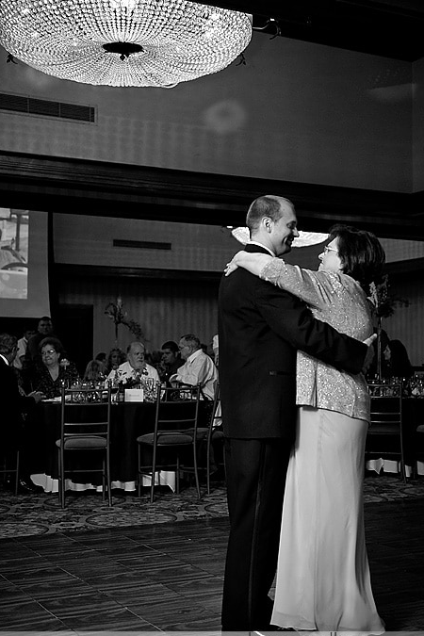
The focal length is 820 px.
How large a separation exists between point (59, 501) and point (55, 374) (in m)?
1.65

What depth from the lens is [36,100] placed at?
344 inches

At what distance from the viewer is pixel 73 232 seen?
50.2 ft

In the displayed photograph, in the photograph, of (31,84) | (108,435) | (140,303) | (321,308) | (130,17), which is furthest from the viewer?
(140,303)

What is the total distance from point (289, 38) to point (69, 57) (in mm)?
4607

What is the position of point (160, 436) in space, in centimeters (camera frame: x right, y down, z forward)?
(-47, 108, 747)

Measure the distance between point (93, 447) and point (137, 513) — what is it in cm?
85

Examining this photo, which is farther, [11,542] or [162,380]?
[162,380]

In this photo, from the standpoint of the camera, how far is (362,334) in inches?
127

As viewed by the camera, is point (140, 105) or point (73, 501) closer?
point (73, 501)

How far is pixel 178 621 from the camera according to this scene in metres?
3.63

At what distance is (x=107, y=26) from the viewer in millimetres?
5346

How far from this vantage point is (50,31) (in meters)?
5.37

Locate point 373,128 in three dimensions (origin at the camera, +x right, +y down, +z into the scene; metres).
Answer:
(2.06, -2.41, 10.45)

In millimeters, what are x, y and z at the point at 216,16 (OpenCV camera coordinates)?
(28, -1955, 5331)

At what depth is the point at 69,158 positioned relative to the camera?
28.6ft

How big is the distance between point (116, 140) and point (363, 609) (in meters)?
6.84

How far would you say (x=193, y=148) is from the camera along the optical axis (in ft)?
30.9

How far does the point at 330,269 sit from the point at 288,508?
95 centimetres

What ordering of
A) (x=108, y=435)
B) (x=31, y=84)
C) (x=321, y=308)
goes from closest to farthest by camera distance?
(x=321, y=308), (x=108, y=435), (x=31, y=84)

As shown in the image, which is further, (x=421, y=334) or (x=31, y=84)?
(x=421, y=334)

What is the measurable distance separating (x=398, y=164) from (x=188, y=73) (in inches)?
195

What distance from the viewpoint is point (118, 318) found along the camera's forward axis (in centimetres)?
1288
